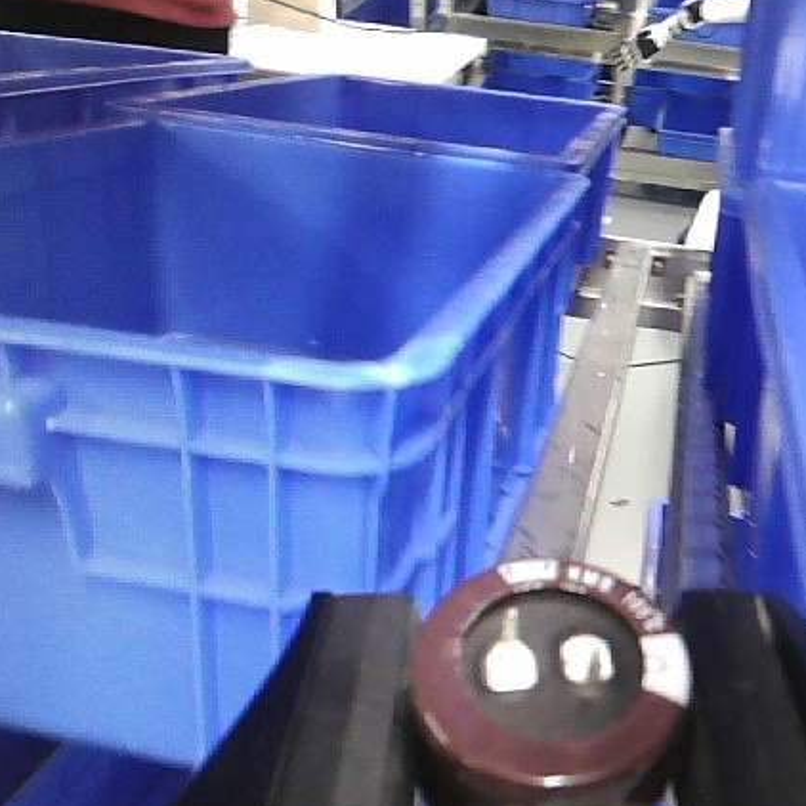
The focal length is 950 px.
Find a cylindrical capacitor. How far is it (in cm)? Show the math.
Location: (551, 673)
Edge pixels: (423, 726), (675, 726)
Size in the image = 675 − 423 = 252 px
Physical size ≈ 2.3 cm
Distance = focal length × physical size ÷ size in the image = 950 × 2.3 ÷ 252 = 8.7 cm
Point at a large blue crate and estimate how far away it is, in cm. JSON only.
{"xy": [245, 363], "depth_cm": 25.7}
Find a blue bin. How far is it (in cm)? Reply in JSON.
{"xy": [426, 119], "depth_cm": 108.8}
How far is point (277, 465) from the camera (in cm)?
27.1
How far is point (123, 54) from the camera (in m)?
1.073
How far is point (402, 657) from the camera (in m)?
0.095
